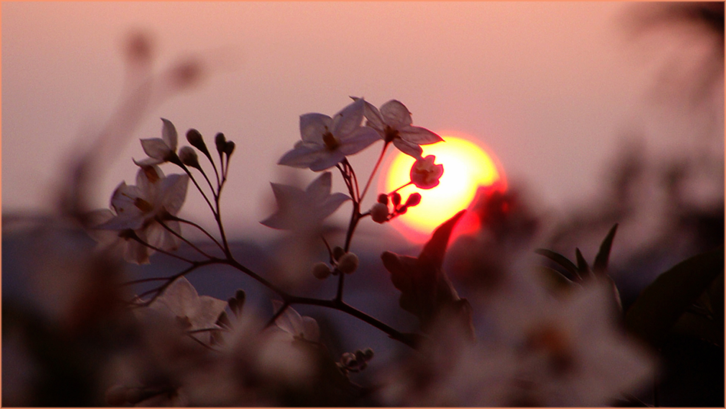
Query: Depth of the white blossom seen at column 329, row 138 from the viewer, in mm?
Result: 216 mm
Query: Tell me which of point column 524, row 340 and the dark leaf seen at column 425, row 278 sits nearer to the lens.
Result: Point column 524, row 340
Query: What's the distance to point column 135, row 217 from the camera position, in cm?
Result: 21.2 cm
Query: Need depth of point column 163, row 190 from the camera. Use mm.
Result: 213 mm
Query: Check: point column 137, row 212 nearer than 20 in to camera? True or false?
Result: True
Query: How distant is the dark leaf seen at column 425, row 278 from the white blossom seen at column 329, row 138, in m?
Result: 0.049 m
